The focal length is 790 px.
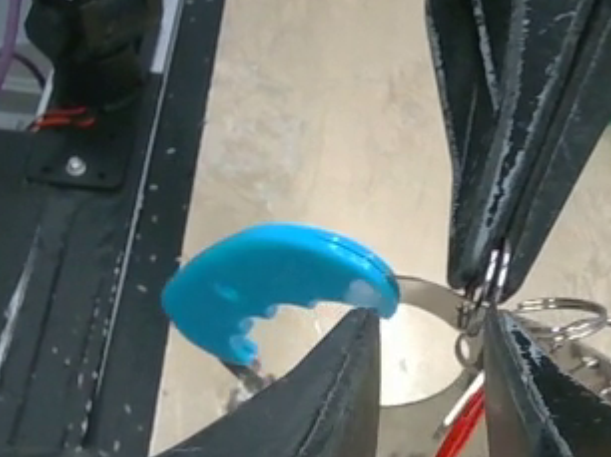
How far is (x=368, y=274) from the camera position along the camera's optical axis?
0.536ft

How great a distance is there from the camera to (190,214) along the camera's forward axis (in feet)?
2.084

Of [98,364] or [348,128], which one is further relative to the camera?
[348,128]

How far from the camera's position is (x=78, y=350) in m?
0.564

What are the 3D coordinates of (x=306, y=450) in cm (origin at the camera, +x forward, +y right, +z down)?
(8.2, 0.0, 2.3)

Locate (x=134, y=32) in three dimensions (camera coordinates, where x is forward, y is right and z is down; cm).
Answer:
(59.6, -12.1, -14.2)

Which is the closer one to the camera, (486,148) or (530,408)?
(530,408)

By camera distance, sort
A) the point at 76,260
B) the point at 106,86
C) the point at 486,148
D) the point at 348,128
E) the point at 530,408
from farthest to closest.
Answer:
the point at 348,128
the point at 106,86
the point at 76,260
the point at 486,148
the point at 530,408

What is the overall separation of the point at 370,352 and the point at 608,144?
0.657 metres

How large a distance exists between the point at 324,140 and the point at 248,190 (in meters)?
0.084

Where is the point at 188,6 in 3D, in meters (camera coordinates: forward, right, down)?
(0.765, -0.107, -0.208)

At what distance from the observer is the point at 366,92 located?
2.367 feet

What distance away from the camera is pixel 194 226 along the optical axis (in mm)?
629

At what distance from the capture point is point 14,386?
0.545 m

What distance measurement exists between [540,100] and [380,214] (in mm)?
505

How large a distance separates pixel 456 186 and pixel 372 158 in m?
0.511

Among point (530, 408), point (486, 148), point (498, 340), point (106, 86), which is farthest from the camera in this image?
point (106, 86)

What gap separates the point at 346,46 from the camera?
753 mm

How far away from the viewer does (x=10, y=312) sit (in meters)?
0.572

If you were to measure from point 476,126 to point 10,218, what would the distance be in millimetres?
508

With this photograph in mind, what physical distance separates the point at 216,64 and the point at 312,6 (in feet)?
0.406

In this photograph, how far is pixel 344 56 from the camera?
74.4cm

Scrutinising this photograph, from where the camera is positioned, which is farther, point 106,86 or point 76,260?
point 106,86
